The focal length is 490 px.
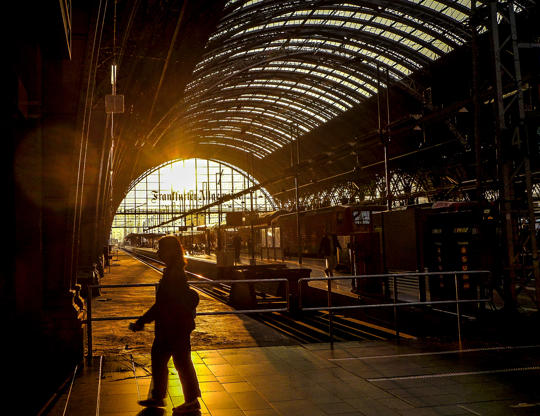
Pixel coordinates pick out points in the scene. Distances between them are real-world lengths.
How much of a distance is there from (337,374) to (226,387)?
1.24m

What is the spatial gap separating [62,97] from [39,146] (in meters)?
0.74

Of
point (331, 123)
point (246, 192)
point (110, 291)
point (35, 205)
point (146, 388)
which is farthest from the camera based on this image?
point (331, 123)

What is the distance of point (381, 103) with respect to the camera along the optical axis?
35062 millimetres

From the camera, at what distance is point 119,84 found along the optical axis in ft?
55.0

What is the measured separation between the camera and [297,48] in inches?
1229

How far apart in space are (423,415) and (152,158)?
57888mm

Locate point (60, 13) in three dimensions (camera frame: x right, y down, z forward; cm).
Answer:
(-203, -189, 471)

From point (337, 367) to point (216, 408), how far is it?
1864 millimetres

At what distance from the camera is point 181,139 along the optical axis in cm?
5484

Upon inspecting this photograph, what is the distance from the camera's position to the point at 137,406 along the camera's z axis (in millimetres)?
4273

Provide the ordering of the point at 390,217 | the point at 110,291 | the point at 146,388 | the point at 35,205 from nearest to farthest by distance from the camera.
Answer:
the point at 146,388 → the point at 35,205 → the point at 390,217 → the point at 110,291

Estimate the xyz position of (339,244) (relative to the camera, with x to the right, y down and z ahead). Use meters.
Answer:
(2.35, 1.24, 16.56)

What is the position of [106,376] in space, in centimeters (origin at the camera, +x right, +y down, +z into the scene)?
(-178, 184, 530)

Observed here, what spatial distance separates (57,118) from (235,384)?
4.31 metres

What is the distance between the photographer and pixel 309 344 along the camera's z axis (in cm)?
717

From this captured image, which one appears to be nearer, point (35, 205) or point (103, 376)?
point (103, 376)

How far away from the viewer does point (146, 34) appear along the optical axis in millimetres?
15766

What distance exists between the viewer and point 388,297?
11.0 metres

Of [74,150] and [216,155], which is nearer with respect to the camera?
[74,150]

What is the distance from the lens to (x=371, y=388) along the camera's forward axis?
188 inches

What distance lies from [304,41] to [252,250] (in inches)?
610

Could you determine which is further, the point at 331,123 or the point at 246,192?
the point at 331,123
